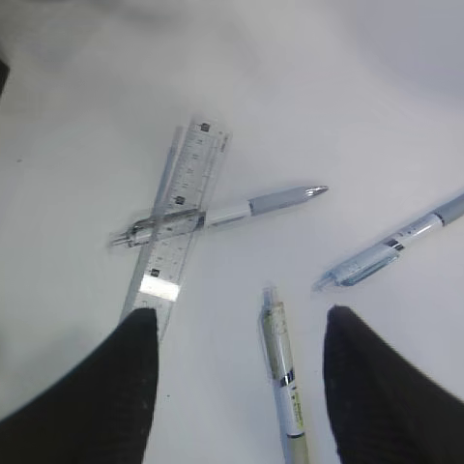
[request] Which thirds line would the pen at pixel (361, 266) have to cross the centre of the frame to reach: right or left?
[reply] Left.
[request] If the picture were mirrored top-to-bottom, would the pen at pixel (361, 266) then sit nearer the top edge than the ruler at pixel (197, 152)?
[reply] Yes.
[request] If the pen at pixel (361, 266) tows the ruler at pixel (197, 152) behind it, which way is the pair heading in the image, right or left?
[reply] Right.
